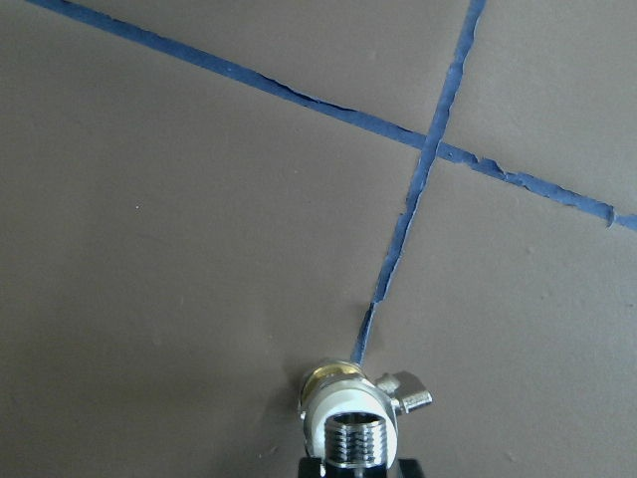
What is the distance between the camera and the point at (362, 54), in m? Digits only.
0.297
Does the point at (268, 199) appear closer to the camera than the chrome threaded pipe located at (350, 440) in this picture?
no
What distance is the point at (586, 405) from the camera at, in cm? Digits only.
28.7
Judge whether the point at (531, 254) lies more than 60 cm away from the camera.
no
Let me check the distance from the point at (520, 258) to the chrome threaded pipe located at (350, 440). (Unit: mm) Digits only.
174
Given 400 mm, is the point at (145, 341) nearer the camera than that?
yes
